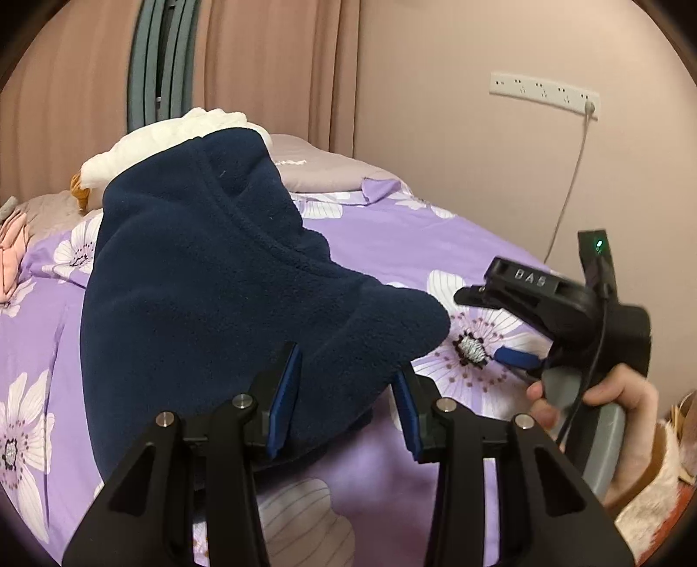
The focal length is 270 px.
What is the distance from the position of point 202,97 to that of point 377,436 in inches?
51.21

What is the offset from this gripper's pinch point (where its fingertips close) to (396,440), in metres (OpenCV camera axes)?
(0.032, 0.065, 0.024)

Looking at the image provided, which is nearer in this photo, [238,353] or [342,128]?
[238,353]

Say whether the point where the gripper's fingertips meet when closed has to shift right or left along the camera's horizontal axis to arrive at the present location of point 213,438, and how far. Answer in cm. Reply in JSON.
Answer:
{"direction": "left", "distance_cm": 3.6}

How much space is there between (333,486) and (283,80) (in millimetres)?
1372

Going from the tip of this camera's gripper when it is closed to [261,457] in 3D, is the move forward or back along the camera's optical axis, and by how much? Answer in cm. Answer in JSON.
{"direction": "back", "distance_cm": 6.9}

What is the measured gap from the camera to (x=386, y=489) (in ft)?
0.423

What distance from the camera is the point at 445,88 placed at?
2.436 ft

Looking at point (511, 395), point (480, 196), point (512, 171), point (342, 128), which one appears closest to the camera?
point (511, 395)

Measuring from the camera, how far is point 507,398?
0.603 feet

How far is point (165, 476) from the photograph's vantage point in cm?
4.1

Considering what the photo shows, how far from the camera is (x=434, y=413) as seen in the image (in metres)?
0.072

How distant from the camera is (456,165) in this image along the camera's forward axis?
843 millimetres

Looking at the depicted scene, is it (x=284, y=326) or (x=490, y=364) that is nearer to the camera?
(x=284, y=326)

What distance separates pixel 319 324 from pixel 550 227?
0.795 meters

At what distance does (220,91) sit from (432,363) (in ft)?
4.182

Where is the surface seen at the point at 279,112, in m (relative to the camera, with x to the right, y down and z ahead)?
(-0.322, -0.821, 1.015)

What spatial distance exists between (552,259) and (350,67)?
49.50 inches

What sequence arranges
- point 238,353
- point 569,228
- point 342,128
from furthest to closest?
point 342,128 > point 569,228 > point 238,353

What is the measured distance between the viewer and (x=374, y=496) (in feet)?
0.412

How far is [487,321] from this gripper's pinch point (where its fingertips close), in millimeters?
195

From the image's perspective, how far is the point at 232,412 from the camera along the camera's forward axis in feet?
0.221

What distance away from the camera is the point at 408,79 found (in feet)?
2.813

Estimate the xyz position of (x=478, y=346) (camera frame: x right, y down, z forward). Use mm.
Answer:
(122, 54, 227)

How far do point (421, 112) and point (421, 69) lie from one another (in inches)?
7.99

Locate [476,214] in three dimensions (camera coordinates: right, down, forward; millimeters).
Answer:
(445, -262, 834)
